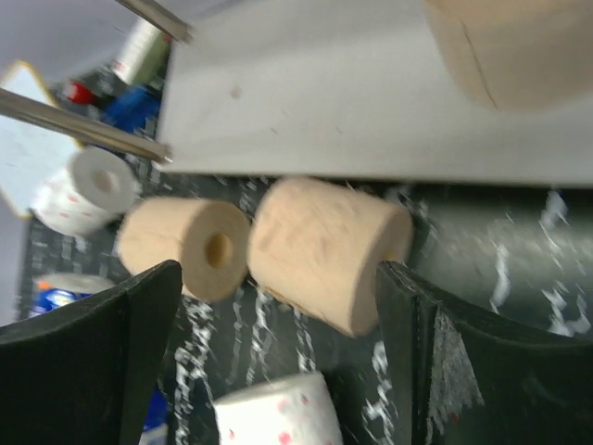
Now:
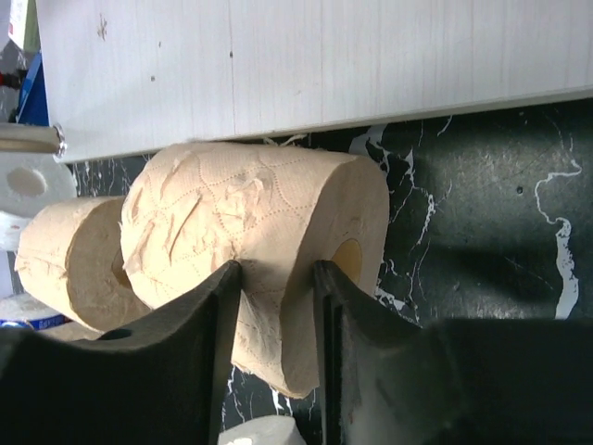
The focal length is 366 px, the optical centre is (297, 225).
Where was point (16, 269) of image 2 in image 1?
[120, 240]
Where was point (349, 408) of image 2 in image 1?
on the gripper
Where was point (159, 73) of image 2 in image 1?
[280, 129]
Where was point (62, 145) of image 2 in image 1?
[166, 157]
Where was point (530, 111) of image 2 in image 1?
[489, 190]
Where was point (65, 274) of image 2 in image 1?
[181, 244]
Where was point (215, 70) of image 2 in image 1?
[324, 137]
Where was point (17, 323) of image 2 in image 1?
[68, 292]
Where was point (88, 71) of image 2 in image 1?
[213, 115]
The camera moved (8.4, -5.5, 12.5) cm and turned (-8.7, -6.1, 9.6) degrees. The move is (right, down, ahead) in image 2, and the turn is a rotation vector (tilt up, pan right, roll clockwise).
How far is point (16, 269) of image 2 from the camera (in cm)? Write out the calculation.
Match in image 1: (120, 240)
Lens distortion: small
Corrected for the turn = (120, 240) rotated by (8.7, 6.1, -9.6) degrees = (166, 210)
Shift in x = 166 - 16 = 150 px
Pixels from centre = 166 - 297 = -131 px
Depth = (focal length × move right - pixels from centre × move ahead) / shift = (366 × 8.4 - (-131) × 12.5) / 150 = (3074.4 - (-1637.5)) / 150 = 4711.9 / 150 = 31.4 cm
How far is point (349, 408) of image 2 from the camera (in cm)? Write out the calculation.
Match in image 1: it moves with the camera, so can't triangulate
Estimated depth ≈ 7.2 cm
